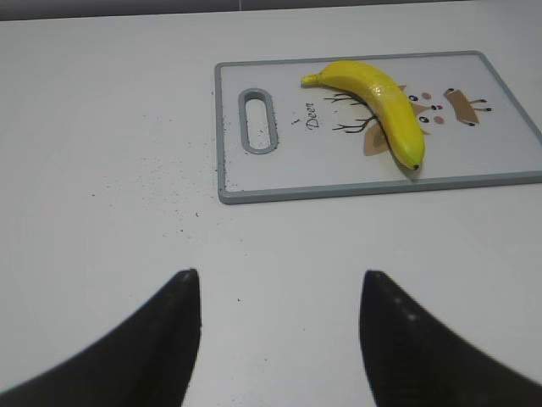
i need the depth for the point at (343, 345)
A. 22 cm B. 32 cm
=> B. 32 cm
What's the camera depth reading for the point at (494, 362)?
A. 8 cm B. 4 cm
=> A. 8 cm
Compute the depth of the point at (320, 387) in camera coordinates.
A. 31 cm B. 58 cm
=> A. 31 cm
